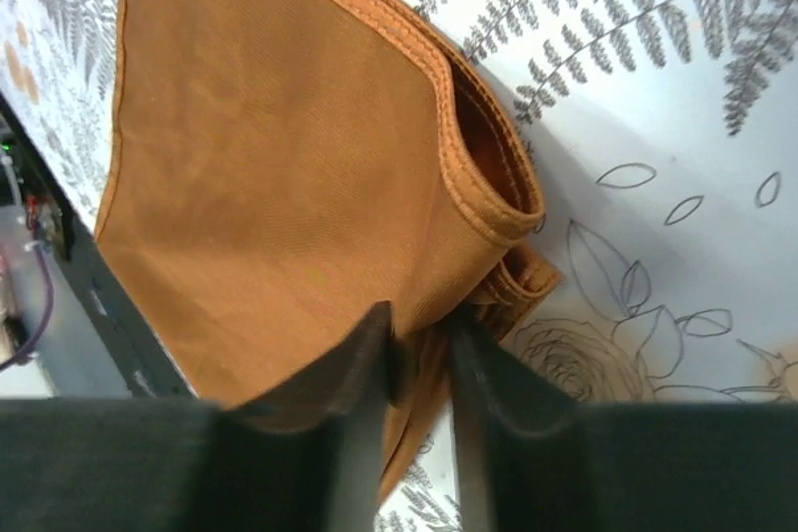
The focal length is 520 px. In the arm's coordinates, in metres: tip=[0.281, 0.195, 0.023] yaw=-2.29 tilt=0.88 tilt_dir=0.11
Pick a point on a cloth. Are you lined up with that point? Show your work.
Cloth: pixel (319, 167)
Spot straight below the gripper: (444, 301)
Offset right in the image ≈ -0.053 m
Offset up in the image ≈ 0.035 m
Image right, in the arm's axes = (cos(yaw), sin(yaw)) = (cos(-2.29), sin(-2.29)) = (-0.659, -0.752)
Image up, in the arm's axes = (-sin(yaw), cos(yaw)) = (0.752, -0.659)
Move = offset right * image right + offset up * image up = -0.053 * (-0.659, -0.752) + 0.035 * (0.752, -0.659) = (0.061, 0.017) m
New position = tip + move = (0.281, 0.195) + (0.061, 0.017) = (0.342, 0.212) m
Length of the move = sqrt(0.061^2 + 0.017^2) = 0.063 m
Lined up (within 0.02 m)? 0.063 >= 0.02, so no
